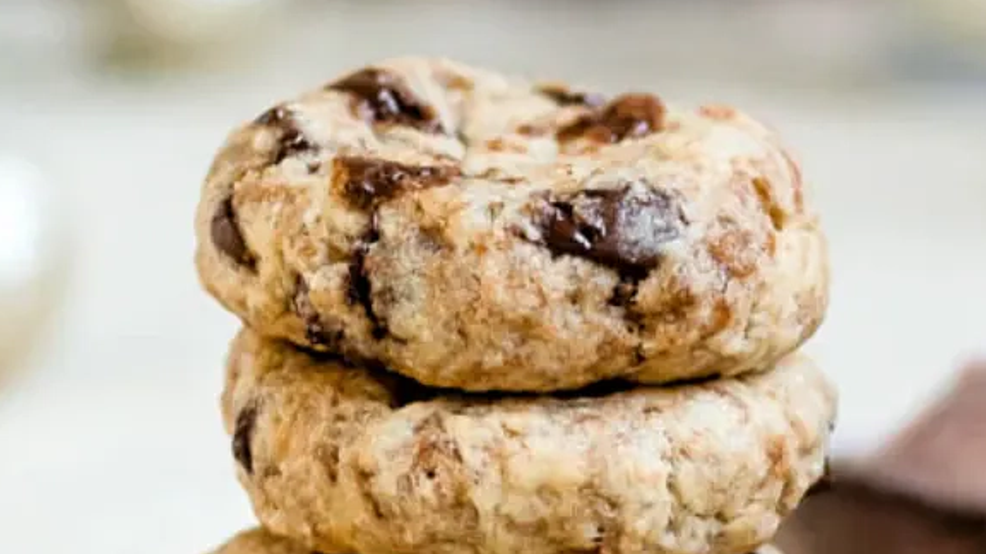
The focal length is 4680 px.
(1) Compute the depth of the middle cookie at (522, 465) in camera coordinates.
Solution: 440 mm
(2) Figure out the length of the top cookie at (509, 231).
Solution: 59 mm
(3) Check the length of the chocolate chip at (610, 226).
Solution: 14 mm
